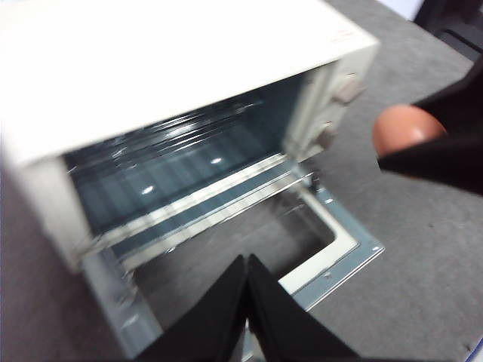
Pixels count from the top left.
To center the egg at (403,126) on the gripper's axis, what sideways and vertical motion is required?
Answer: right by 7.5 cm / up by 3.7 cm
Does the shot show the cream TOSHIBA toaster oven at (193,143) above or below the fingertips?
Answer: above
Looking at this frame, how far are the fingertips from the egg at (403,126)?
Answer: about 10.4 cm
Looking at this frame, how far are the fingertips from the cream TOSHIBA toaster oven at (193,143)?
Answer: about 38.2 cm
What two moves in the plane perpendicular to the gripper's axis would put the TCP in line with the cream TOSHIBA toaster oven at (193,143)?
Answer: left by 7.7 cm / down by 4.9 cm
